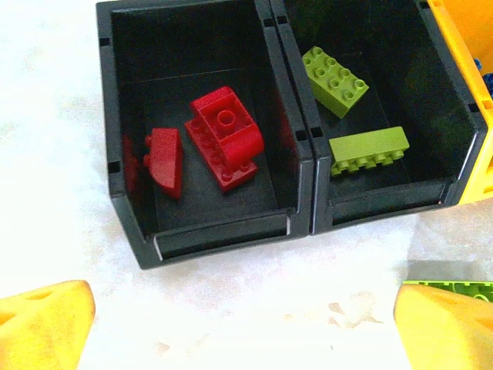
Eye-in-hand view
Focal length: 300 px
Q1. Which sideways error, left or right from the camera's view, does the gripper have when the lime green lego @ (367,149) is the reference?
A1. left

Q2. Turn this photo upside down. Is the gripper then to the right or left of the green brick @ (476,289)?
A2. right

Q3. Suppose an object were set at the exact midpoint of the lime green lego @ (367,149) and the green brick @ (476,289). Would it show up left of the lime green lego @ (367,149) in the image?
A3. no

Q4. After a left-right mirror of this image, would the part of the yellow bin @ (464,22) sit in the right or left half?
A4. left

